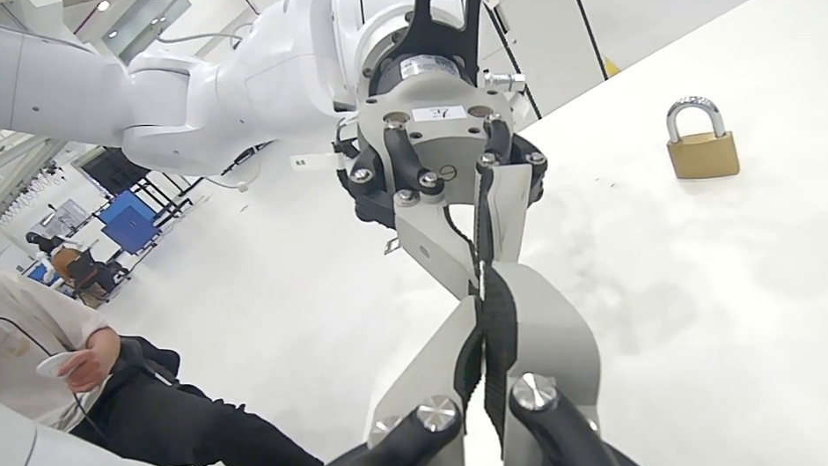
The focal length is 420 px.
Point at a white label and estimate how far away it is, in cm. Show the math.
Location: (421, 114)
Opposite edges: (412, 115), (465, 111)
Size in pixels = sqrt((465 - 412)^2 + (115 - 111)^2) = 53 px
Actual size: about 2.6 cm
Depth = focal length * actual size / size in pixels = 420 * 2.6 / 53 = 20.6 cm
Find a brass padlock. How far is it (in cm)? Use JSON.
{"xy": [703, 153], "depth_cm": 30.8}
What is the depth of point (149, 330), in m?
3.984
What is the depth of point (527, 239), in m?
0.399
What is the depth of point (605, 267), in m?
0.315
